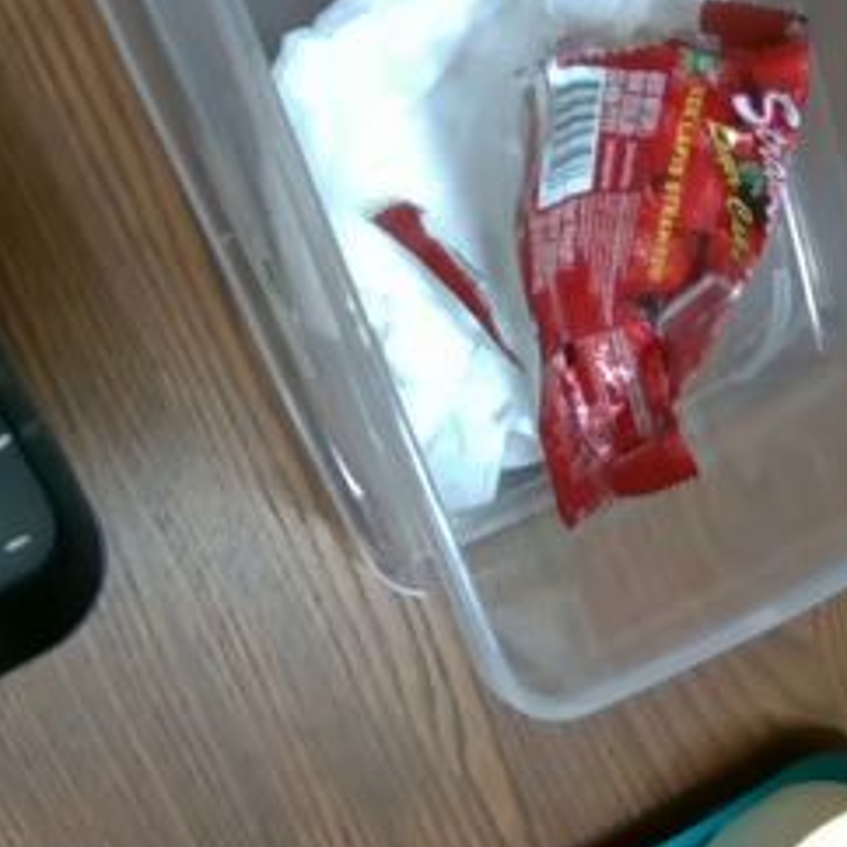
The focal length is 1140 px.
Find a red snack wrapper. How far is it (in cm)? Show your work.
Location: (666, 120)
Edges: (627, 493), (674, 44)
Size in the image = √((674 - 627)² + (493 - 44)²) = 451 px
True size ≈ 11.6 cm
Distance = focal length × true size / size in the image = 1140 × 11.6 / 451 = 29.3 cm
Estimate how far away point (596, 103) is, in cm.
26.6
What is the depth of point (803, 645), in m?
0.40
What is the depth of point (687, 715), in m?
0.39
